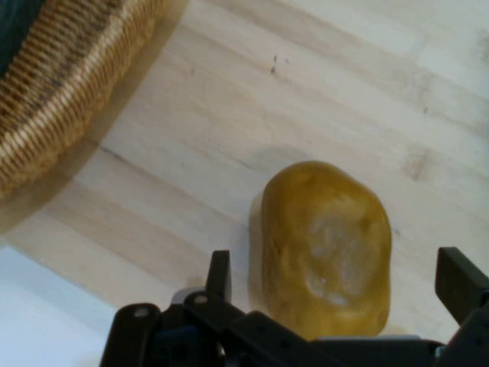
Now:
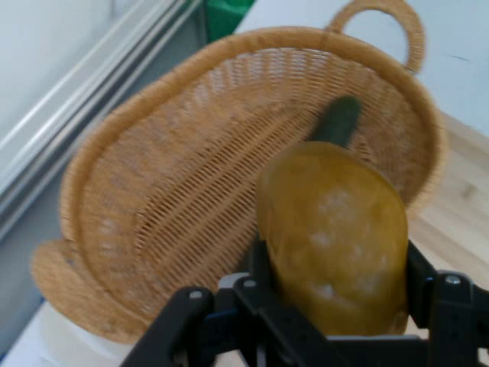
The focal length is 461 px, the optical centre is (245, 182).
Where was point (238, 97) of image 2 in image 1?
out of view
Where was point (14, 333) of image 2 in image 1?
out of view
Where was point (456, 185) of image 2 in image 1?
out of view
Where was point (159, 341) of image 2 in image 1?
on the gripper
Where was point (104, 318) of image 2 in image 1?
out of view
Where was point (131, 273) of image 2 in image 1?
out of view
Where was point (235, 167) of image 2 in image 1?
out of view
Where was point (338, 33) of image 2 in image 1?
out of view
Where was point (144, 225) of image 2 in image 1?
out of view
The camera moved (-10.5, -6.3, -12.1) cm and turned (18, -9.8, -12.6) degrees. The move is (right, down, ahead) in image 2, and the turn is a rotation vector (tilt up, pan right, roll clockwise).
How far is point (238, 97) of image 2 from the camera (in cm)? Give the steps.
In image 1: out of view, so can't triangulate
Estimated depth ≈ 51.7 cm
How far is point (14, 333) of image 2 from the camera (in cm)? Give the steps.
In image 1: out of view, so can't triangulate
Estimated depth ≈ 66.6 cm
